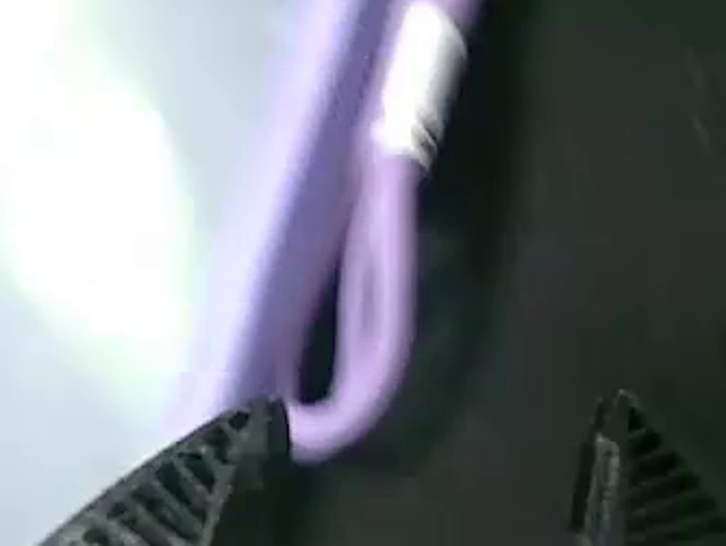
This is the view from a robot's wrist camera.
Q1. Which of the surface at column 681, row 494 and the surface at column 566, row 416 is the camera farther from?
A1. The surface at column 566, row 416.

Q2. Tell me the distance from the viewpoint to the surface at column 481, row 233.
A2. 18.0 cm.

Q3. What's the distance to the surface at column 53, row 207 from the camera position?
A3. 23.1 cm.

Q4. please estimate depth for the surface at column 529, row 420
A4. 16.5 cm.

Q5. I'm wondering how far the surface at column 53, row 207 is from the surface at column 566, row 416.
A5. 13.2 cm.

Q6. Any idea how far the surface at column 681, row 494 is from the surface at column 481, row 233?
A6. 7.6 cm.

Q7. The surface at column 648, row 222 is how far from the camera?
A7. 16.6 cm.

